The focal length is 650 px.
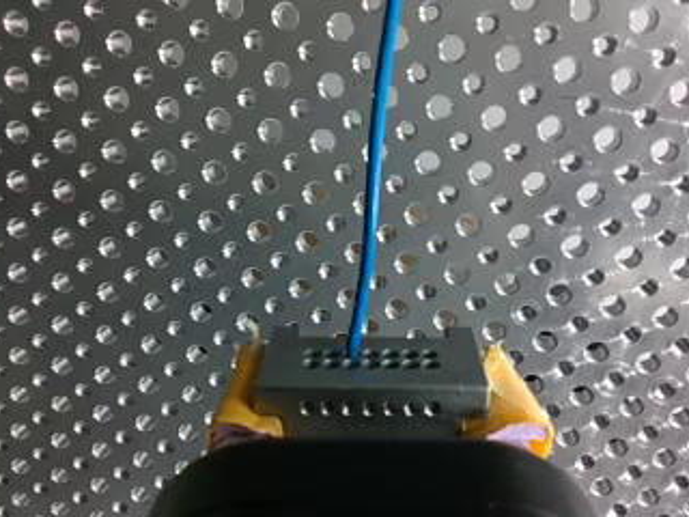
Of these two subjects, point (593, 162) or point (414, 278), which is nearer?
point (593, 162)

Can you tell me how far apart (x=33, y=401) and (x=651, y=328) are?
0.882 ft

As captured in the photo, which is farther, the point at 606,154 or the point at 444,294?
the point at 444,294

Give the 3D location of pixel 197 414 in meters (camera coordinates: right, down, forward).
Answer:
(-0.066, 0.070, 0.290)

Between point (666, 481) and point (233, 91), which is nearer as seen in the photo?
point (233, 91)

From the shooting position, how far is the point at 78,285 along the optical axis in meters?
0.28

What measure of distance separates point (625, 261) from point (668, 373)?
5.0 cm

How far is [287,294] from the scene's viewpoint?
0.27m

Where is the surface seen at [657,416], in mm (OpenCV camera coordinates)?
(127, 64, 259)

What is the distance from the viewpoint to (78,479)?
31.0 cm

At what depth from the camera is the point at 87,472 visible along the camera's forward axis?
0.31 meters

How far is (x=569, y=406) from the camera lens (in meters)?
0.26

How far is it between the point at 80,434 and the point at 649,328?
252mm

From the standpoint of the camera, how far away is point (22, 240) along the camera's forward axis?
0.28 meters

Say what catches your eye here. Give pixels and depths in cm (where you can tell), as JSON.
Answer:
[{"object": "dark connector", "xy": [373, 362]}, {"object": "holed metal table", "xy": [659, 216], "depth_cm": 23.5}]

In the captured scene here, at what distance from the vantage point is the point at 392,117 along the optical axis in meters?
0.24

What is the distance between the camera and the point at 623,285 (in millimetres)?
245

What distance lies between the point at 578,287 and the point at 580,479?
0.09 meters
